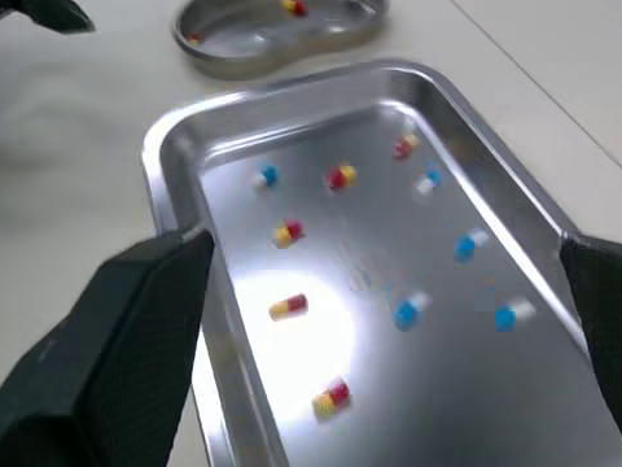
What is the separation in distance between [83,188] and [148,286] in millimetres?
295

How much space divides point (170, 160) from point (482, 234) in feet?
0.65

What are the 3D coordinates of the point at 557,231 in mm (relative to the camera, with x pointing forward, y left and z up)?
(273, -138, 1)

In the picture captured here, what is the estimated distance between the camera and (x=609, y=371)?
8.2 cm

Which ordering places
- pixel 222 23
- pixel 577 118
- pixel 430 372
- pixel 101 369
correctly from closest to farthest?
pixel 101 369
pixel 430 372
pixel 577 118
pixel 222 23

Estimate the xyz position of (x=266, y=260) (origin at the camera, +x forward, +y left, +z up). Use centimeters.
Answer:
(29.5, 2.5, -1.5)

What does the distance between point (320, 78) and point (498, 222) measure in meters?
0.16

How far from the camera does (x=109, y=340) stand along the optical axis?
0.209ft

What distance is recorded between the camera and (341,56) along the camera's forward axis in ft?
1.33

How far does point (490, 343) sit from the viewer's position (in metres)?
0.26

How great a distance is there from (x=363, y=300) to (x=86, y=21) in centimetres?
26.4

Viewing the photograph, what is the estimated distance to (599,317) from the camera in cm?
8.5

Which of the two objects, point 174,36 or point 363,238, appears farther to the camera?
point 174,36

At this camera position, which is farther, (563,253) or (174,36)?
(174,36)

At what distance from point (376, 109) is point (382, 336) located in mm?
179

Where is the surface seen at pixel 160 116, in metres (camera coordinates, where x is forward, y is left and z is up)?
(0.379, 0.111, 0.087)

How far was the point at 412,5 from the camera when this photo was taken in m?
0.46

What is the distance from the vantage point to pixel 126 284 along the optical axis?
72mm

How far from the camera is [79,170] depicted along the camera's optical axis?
347mm

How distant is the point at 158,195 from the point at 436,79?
20.7 cm

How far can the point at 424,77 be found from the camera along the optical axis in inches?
14.08

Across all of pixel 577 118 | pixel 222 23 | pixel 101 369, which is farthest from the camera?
pixel 222 23

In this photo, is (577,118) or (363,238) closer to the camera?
(363,238)
